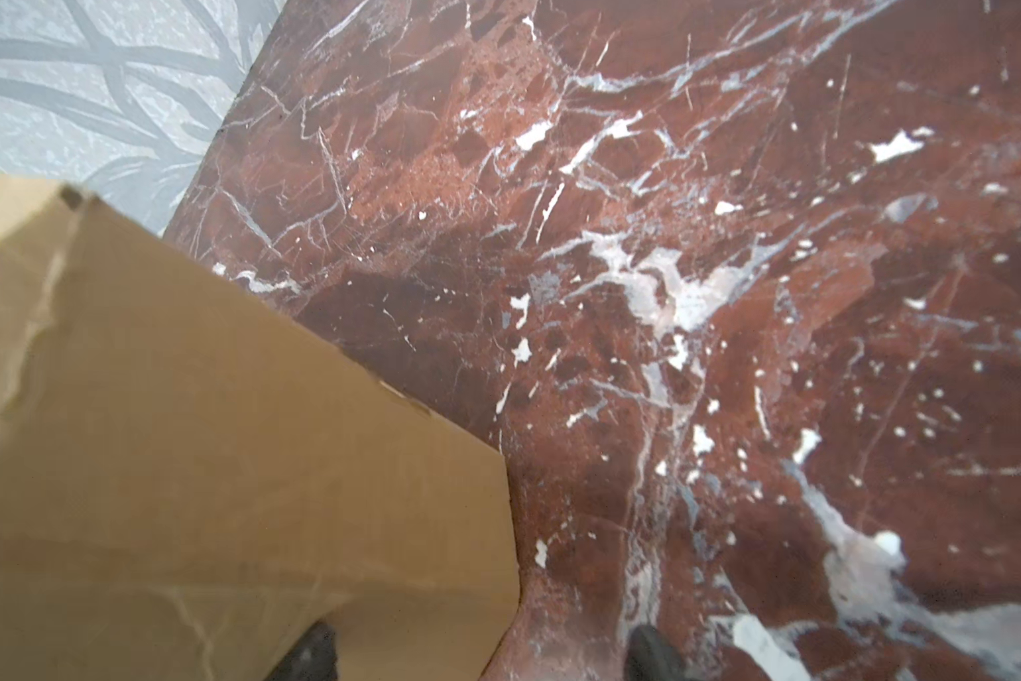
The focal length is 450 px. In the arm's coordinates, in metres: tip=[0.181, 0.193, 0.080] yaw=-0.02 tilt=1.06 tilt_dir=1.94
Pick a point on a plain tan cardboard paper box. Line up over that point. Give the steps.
Plain tan cardboard paper box: pixel (179, 487)
Spot straight below the gripper: (591, 638)
Error right in the picture ~ -0.018 m
Error up in the picture ~ 0.022 m
Picture right, in the arm's axes = (cos(yaw), sin(yaw)) = (cos(-0.02), sin(-0.02)) = (1.000, -0.020)
Picture up, in the arm's axes = (-sin(yaw), cos(yaw)) = (0.020, 1.000)
Move = error right * picture right + error up * picture up = -0.018 * (1.000, -0.020) + 0.022 * (0.020, 1.000) = (-0.018, 0.022) m
New position = tip + move = (0.181, 0.193) + (-0.018, 0.022) = (0.163, 0.215) m
Length of the move = sqrt((-0.018)**2 + 0.022**2) = 0.028 m
Lined up before the move (within 0.02 m)? 0.028 >= 0.02, so no
